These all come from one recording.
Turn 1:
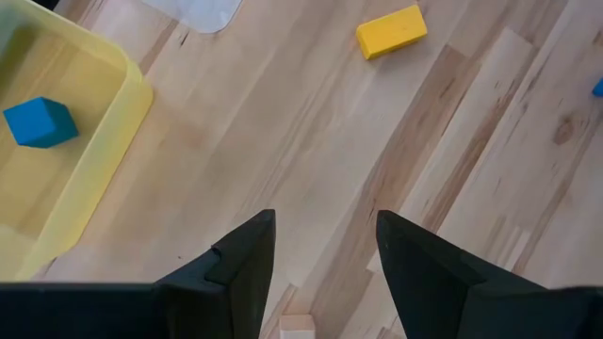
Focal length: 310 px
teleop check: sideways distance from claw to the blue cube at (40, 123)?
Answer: Around 8.4 in left.
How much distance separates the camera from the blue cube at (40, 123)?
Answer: About 9.1 in.
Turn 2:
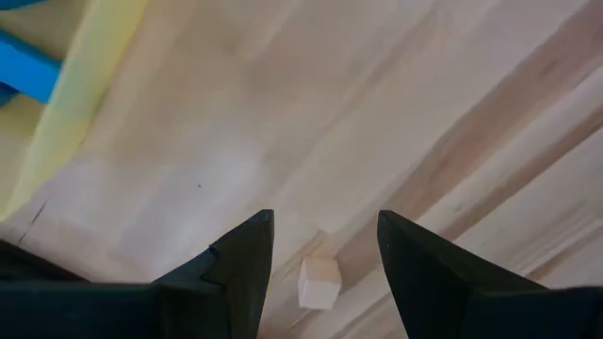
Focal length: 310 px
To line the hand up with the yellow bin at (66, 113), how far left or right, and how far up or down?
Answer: Move 5.2 in left and 1.2 in up to align with the yellow bin at (66, 113).
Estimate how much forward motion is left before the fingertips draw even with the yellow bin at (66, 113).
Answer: It's 2.3 in.
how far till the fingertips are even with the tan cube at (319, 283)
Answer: About 4.0 in.
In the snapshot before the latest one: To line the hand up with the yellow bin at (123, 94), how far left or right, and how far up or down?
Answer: Just 5.4 in left and 1.3 in up.
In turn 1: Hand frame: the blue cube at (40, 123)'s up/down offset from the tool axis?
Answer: I'd say 0.4 in up.
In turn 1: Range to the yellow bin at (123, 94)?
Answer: I'd say 8.4 in.
